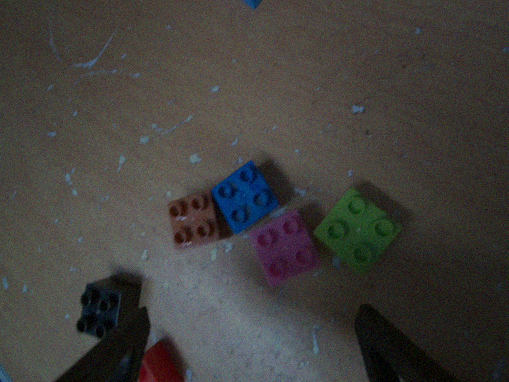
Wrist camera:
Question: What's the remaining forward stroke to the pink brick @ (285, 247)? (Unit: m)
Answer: 0.035 meters in the pointing direction.

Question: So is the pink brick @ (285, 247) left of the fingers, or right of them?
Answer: The pink brick @ (285, 247)? right.

